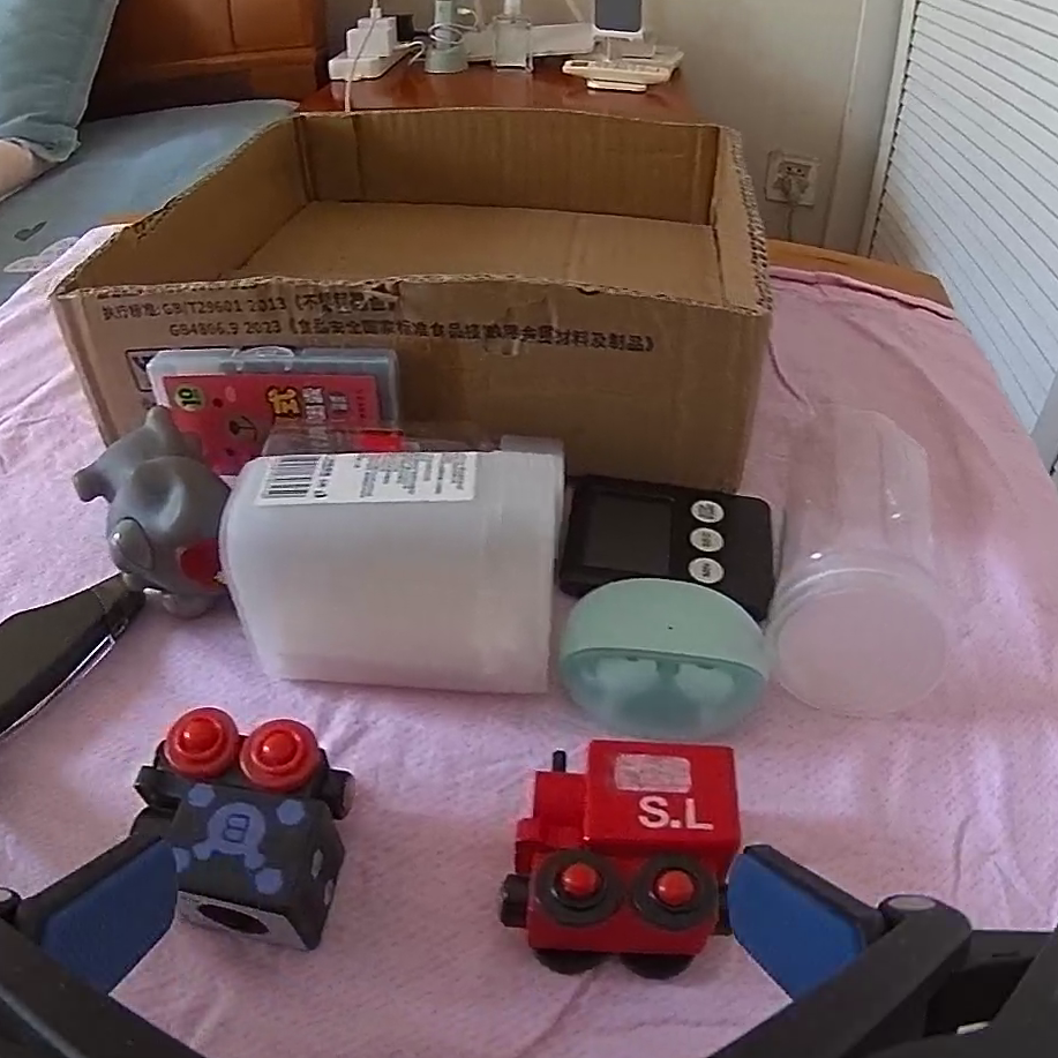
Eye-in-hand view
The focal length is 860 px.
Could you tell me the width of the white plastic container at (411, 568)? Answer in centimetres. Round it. That'd be about 8 centimetres.
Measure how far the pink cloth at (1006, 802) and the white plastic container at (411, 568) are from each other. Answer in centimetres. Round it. About 18 centimetres apart.
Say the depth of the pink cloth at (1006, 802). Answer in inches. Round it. About 8 inches.
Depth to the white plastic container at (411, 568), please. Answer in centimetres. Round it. About 21 centimetres from the camera.
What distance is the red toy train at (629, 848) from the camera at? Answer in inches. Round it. Approximately 7 inches.
